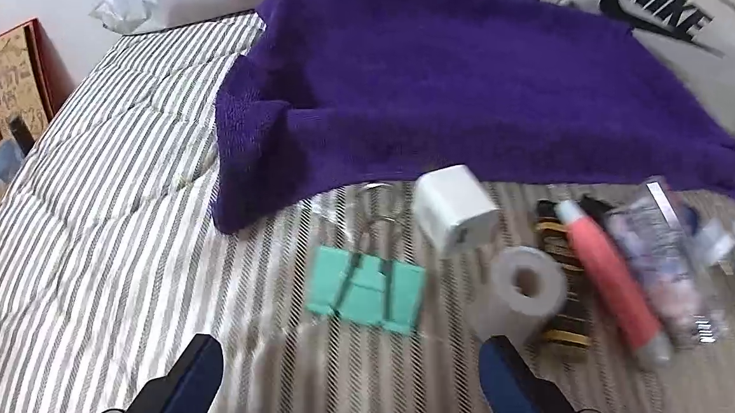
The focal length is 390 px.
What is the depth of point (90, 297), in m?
0.15
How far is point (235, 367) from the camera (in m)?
0.14
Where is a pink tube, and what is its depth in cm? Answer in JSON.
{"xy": [615, 277], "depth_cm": 14.0}
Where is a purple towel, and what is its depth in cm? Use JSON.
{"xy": [472, 93], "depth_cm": 23.6}
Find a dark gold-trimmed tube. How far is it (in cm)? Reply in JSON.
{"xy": [573, 307], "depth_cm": 14.1}
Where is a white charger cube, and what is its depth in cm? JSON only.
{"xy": [454, 209], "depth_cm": 15.1}
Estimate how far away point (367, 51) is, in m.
0.27
